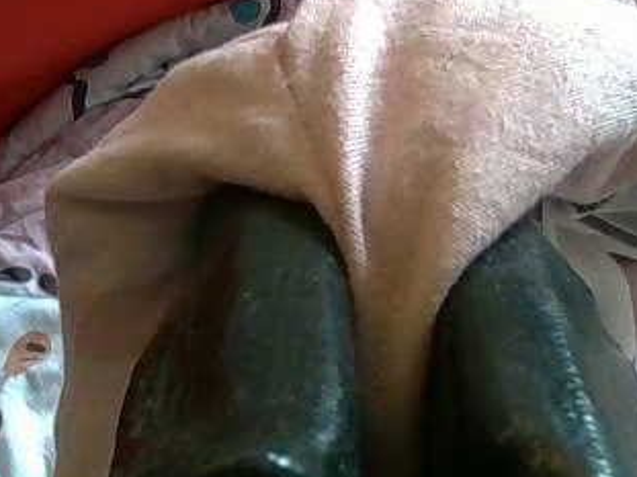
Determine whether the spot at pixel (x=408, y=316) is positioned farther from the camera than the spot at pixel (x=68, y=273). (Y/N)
N.
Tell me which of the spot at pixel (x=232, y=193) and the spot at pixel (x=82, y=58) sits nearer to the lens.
The spot at pixel (x=232, y=193).
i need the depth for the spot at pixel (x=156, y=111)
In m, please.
~0.09 m.
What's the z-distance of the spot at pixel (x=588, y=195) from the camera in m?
~0.08 m.
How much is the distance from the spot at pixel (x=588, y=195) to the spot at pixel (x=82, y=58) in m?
~0.54 m.
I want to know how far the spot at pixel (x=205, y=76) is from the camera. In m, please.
~0.08 m.
